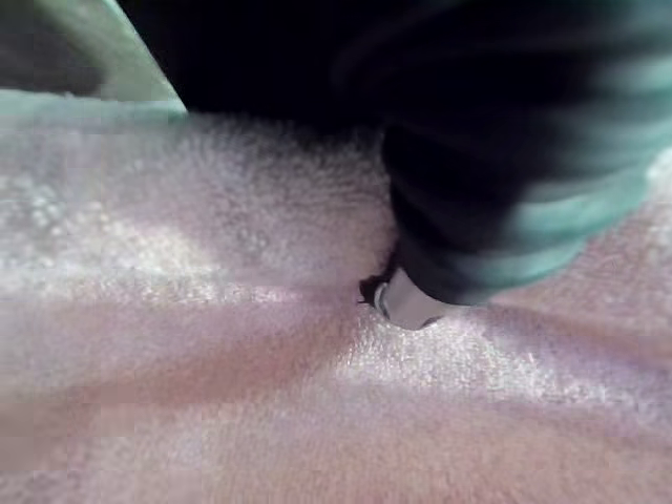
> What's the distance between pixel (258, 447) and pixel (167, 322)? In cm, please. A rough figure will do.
6 centimeters.
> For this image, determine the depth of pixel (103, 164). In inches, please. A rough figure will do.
5 inches.
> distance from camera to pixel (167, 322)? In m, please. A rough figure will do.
0.13 meters.
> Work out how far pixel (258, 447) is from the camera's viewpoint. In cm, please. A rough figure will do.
12 centimeters.
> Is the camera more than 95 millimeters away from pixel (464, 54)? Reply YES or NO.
NO.
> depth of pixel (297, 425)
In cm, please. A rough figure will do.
12 centimeters.
